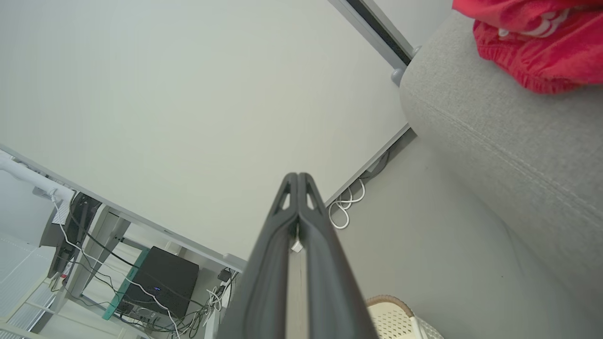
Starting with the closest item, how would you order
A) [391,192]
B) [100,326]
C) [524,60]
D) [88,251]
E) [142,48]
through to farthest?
[524,60], [142,48], [391,192], [88,251], [100,326]

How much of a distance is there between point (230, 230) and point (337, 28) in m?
0.809

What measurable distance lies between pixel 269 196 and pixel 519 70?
77.5 centimetres

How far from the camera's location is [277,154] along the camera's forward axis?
2.590 ft

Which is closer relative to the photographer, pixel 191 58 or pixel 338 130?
pixel 191 58

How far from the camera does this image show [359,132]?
0.768 meters

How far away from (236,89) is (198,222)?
21.71 inches

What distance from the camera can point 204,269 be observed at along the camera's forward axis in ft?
7.153

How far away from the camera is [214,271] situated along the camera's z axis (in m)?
1.921

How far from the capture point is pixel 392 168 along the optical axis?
826mm

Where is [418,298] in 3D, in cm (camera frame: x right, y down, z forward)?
(27.4, 30.0, 51.8)

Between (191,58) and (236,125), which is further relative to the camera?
(236,125)

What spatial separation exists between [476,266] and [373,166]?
1.582 ft

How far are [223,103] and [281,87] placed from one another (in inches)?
7.12

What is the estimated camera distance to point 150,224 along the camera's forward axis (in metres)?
0.910

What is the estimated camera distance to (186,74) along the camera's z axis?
0.647m

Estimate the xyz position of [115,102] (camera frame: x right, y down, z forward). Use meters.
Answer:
(-0.545, -0.194, 0.670)

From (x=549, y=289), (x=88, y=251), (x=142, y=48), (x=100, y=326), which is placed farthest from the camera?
(x=100, y=326)

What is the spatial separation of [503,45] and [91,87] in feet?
2.990

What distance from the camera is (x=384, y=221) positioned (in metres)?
0.724

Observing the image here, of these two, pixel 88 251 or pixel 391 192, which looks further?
pixel 88 251

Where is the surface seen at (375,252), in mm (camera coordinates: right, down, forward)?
(230, 254, 688)

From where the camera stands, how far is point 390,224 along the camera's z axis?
0.700 m
